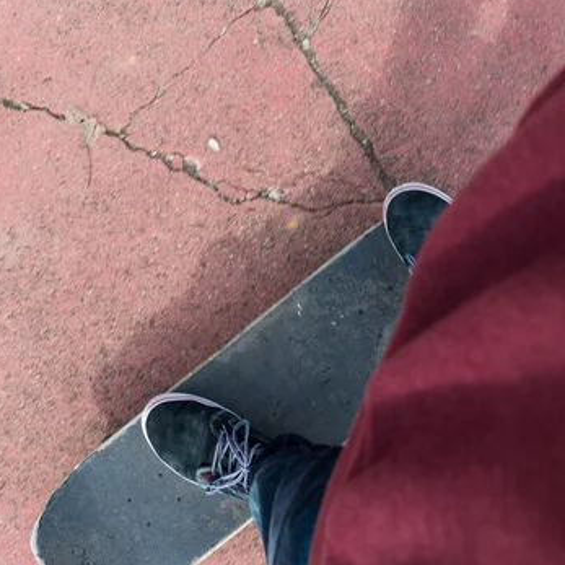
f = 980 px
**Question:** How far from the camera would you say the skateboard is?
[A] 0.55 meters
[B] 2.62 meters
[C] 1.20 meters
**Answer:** [C] 1.20 meters

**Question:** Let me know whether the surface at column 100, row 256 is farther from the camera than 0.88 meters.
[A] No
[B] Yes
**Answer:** [B] Yes

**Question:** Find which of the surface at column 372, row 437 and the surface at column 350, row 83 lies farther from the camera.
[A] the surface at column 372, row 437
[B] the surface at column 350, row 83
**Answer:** [B] the surface at column 350, row 83

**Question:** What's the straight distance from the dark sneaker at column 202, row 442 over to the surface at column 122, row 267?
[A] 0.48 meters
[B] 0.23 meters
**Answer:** [B] 0.23 meters

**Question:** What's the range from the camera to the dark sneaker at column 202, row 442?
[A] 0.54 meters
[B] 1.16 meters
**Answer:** [B] 1.16 meters

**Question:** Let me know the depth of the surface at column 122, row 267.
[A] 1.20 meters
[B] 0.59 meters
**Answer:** [A] 1.20 meters

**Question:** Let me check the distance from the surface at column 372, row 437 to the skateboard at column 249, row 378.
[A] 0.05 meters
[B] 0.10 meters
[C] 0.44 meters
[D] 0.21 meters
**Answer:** [C] 0.44 meters

